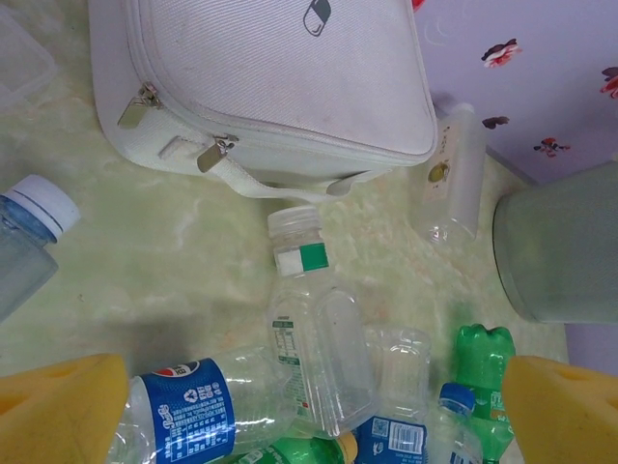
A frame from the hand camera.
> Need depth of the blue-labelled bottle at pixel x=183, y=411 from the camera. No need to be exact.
The camera is 0.19 m from the blue-labelled bottle at pixel x=183, y=411.
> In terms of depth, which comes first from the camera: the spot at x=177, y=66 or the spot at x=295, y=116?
The spot at x=177, y=66 is nearer the lens.
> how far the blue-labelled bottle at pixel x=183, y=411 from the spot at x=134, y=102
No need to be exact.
~0.16 m
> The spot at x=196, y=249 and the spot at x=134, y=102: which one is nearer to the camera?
The spot at x=134, y=102 is in front.
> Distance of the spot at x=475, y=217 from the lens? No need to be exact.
0.44 m, roughly.
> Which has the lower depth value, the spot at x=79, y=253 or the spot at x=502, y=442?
It looks like the spot at x=79, y=253 is nearer.
